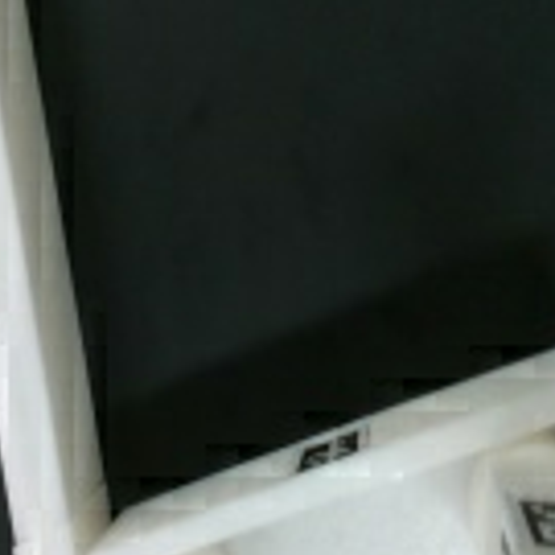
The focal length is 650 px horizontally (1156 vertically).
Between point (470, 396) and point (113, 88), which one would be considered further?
point (113, 88)

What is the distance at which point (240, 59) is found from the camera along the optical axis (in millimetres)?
228

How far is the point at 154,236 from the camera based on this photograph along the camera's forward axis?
23.5 cm

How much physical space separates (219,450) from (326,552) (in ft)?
0.142

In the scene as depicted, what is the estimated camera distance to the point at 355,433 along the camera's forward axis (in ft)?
0.718

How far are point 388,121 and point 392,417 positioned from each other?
56mm

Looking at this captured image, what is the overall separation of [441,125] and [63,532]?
0.486 ft

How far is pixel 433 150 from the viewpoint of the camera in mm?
219

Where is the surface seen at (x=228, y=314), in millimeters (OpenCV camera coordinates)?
(-18, 7, 232)

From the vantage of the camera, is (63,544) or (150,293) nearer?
(63,544)

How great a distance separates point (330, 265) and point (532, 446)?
0.072 m

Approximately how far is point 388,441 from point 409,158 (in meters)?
0.055

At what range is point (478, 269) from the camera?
21.9 centimetres

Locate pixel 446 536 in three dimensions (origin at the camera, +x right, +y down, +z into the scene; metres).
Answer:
(0.057, 0.050, 0.223)

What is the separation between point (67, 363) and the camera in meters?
0.230

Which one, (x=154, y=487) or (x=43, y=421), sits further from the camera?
(x=154, y=487)

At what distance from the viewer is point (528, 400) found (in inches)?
7.45

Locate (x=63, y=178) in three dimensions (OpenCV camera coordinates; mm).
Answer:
(-80, -21, 239)

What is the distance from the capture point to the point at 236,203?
0.755 feet

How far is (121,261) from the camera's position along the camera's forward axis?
23.7 centimetres

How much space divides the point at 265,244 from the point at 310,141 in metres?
0.026
